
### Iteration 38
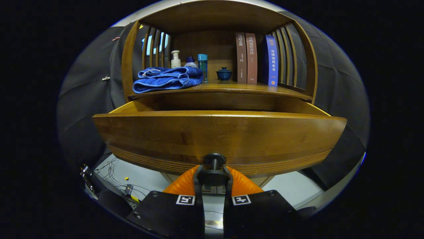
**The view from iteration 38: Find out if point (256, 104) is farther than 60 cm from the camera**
Nope.


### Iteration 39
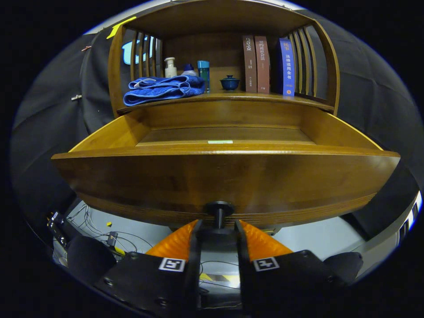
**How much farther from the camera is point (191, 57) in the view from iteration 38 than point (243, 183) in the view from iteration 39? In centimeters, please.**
26.4 cm.

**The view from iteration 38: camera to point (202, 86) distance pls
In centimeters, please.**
25.8 cm.

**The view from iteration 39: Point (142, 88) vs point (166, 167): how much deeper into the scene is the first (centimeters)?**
16.0 cm.

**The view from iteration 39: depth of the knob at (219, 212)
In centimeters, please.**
13.2 cm.

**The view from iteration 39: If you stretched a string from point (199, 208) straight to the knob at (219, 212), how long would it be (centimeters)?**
2.4 cm.

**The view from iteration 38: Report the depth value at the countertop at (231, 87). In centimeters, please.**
22.8 cm.

